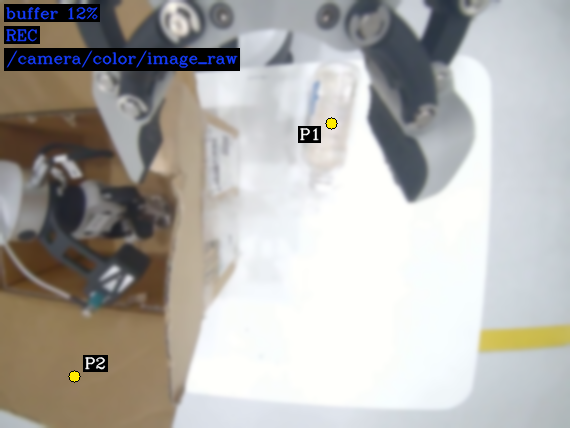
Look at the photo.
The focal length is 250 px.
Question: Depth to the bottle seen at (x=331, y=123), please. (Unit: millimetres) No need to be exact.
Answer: 353

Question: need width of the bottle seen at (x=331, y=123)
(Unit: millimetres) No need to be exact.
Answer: 66

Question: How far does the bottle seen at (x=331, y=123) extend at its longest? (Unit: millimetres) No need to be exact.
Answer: 185

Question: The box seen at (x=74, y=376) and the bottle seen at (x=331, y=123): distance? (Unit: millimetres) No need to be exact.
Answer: 426

